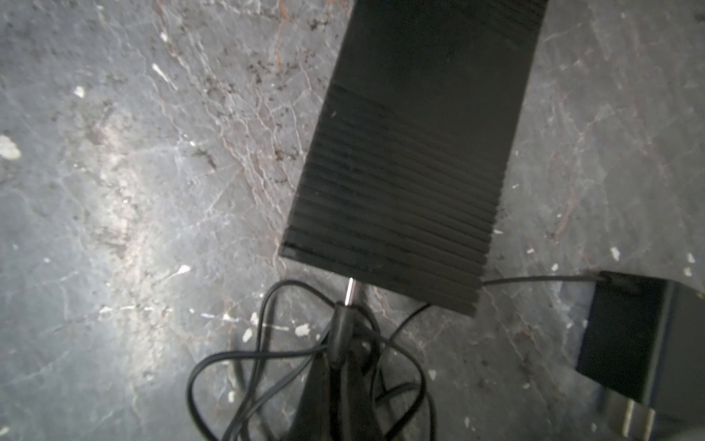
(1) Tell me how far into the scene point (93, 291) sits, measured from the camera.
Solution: The depth is 85 mm.
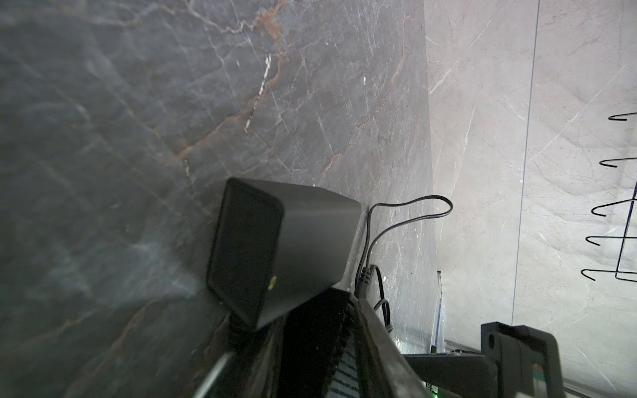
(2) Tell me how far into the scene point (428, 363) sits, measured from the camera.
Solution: The depth is 136 mm.
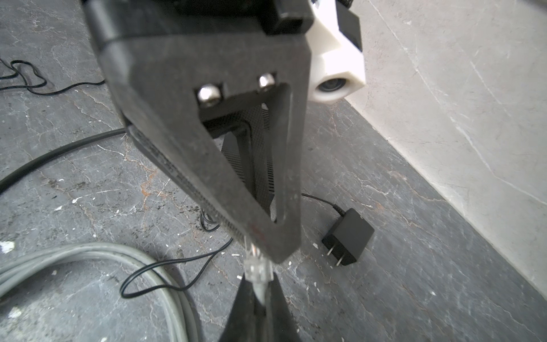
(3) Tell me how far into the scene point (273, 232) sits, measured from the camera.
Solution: The depth is 73 mm.
